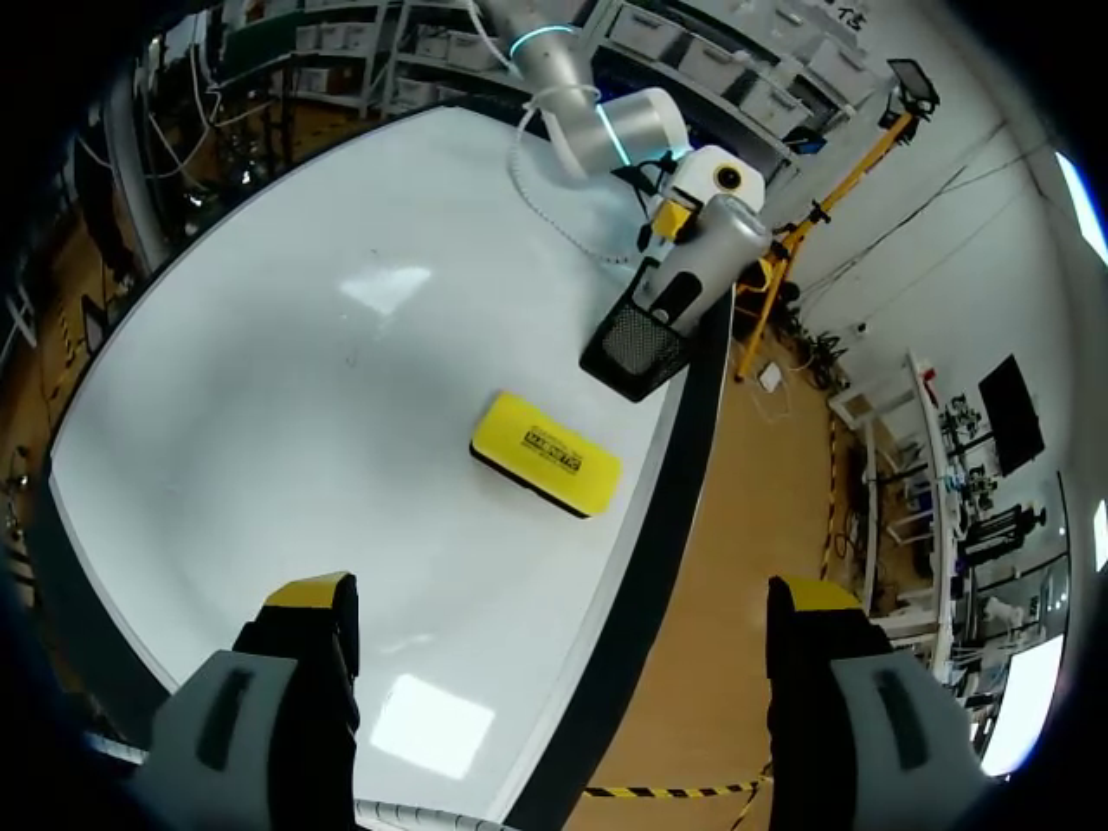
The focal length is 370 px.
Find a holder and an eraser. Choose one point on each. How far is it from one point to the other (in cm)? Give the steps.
Holder: at (650, 340), depth ≈ 27.6 cm
Eraser: at (546, 454), depth ≈ 26.4 cm
Difference across the image ≈ 11.9 cm
Depth difference = 27.6 − 26.4 = 1.2 cm
Straight-line distance = √(difference across the image² + depth difference²) = √(11.9² + 1.2²) = 12.0 cm
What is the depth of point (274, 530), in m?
0.190
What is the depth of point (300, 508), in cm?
20.4
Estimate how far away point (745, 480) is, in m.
1.469
